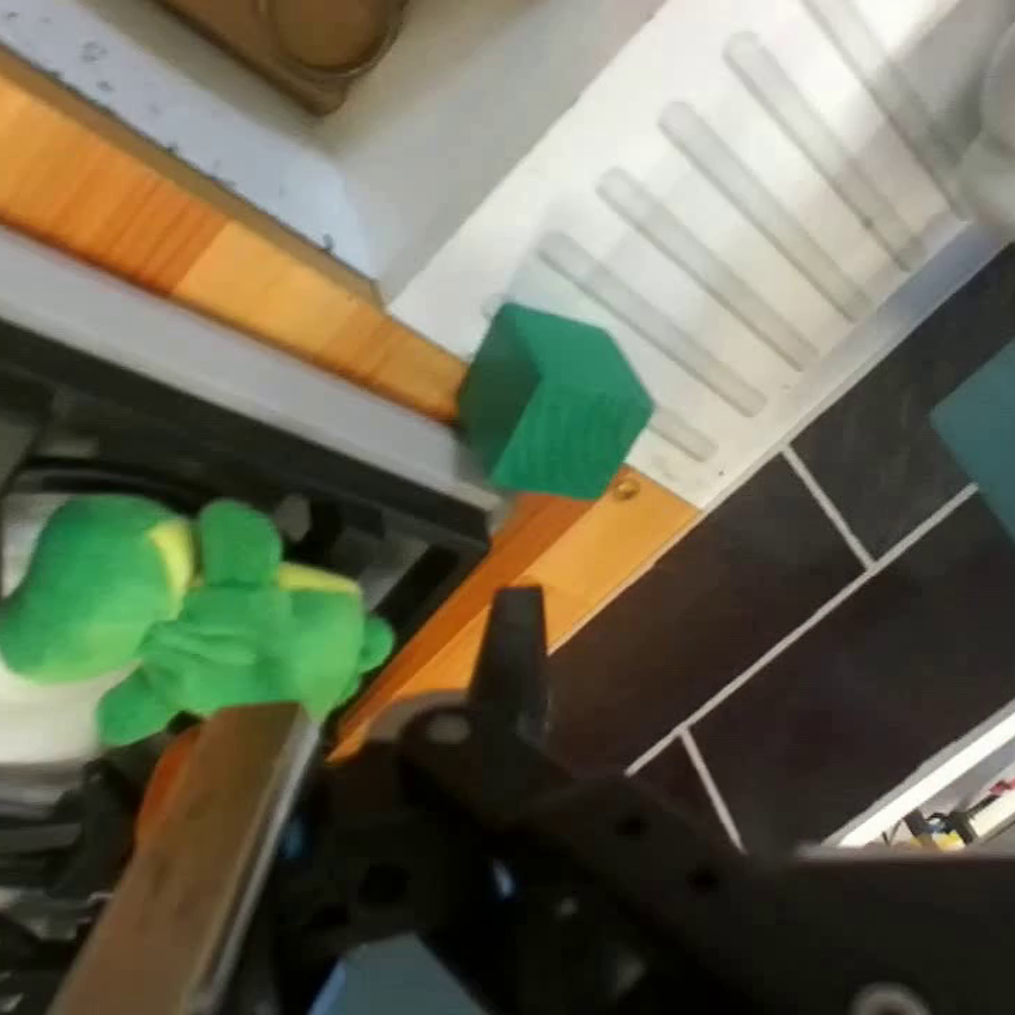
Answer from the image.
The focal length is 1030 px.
(1) If the camera panned left, would the green plush toy's distance from the centre of the view grow?
Solution: no
(2) If you crop this photo a little at a time from the bottom edge, which of the green plush toy or the green block at 553,403 gets cut off first?
Solution: the green plush toy
(3) Suppose the green plush toy leans over sideways onto the green block at 553,403. Which side of the green plush toy should be propped, right or left, camera's view?
Solution: right
(4) Suppose the picture is drawn on a screen starting at its bottom row. Which shows up first, the green block at 553,403 or the green plush toy?
Solution: the green plush toy
